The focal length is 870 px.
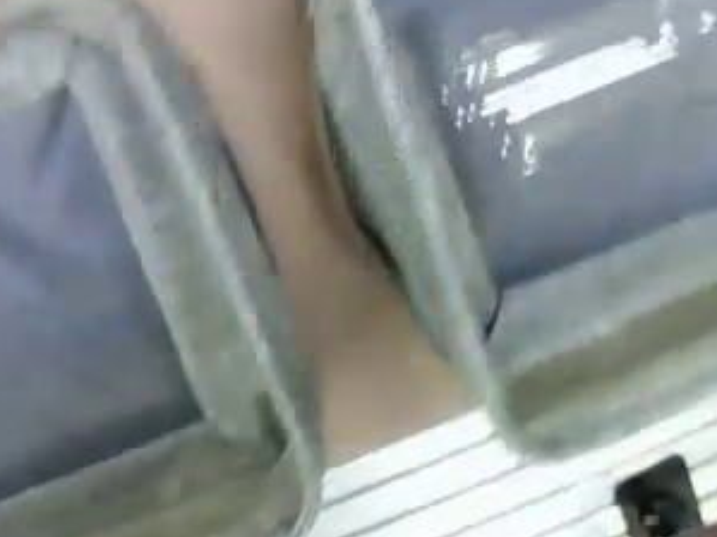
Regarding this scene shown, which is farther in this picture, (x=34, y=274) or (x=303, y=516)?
(x=34, y=274)

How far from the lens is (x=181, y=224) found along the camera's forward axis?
344 millimetres

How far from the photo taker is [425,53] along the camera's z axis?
34.2cm

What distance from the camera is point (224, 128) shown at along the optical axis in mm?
349

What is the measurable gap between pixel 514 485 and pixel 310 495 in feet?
0.958

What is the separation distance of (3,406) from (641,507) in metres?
0.441

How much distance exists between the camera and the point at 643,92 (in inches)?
14.16

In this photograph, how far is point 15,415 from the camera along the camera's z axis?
1.193ft

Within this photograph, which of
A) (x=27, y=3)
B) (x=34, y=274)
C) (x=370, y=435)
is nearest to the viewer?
(x=27, y=3)

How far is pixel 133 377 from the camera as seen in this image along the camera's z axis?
1.203 feet

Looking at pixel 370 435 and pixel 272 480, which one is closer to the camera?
pixel 272 480

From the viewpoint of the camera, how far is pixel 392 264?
0.333m

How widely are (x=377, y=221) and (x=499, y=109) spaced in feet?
0.262

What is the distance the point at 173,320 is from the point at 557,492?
0.335 meters

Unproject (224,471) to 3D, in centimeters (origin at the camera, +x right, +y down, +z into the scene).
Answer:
(-6.0, 8.9, 37.3)

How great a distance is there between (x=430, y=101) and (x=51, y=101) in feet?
0.493

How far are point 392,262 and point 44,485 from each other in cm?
19.1

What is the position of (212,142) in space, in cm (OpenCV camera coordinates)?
(-5.4, -4.7, 31.7)

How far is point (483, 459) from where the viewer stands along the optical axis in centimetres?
56.1

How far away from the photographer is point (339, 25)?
0.252 metres

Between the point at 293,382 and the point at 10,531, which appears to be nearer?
the point at 293,382

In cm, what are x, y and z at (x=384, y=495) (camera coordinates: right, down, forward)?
(1.7, 14.8, 55.5)

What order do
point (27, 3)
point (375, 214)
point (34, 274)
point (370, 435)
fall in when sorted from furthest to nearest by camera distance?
point (370, 435), point (34, 274), point (375, 214), point (27, 3)
